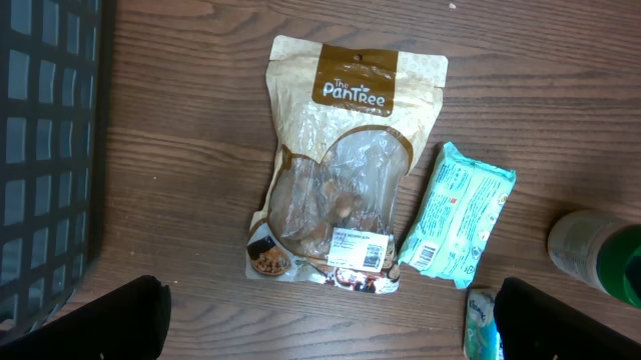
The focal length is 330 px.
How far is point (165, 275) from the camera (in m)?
0.321
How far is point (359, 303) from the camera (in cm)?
33.1
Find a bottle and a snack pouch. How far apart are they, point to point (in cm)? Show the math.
Bottle: at (593, 239), depth ≈ 27.8 cm
Snack pouch: at (357, 98), depth ≈ 27.8 cm
Gap in the image plane ≈ 23.8 cm
Depth gap = 27.8 - 27.8 = 0.0 cm
Straight-line distance = sqrt(gap in the image plane^2 + depth gap^2) = sqrt(23.8^2 + 0.0^2) = 23.8 cm
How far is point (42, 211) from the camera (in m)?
0.212
